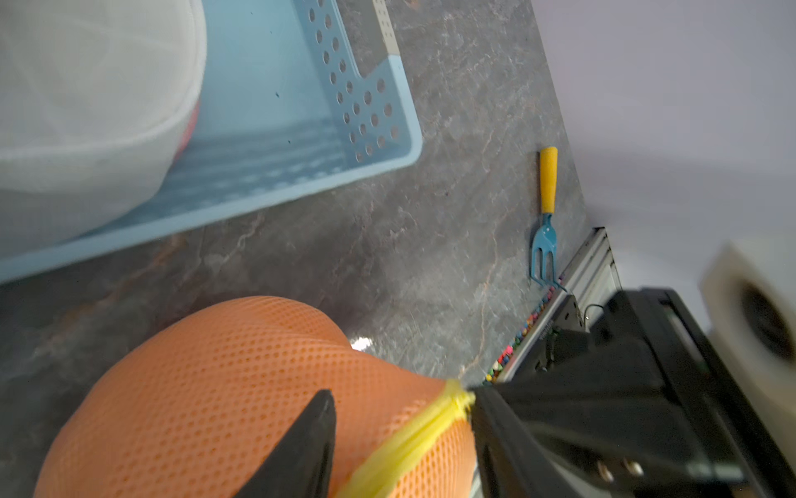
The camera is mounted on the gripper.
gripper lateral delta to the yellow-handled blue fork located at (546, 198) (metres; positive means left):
-0.23
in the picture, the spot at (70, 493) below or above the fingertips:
below
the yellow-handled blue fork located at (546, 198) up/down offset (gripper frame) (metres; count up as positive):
-0.05
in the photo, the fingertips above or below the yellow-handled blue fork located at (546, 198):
below
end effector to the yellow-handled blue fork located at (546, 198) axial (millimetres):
357
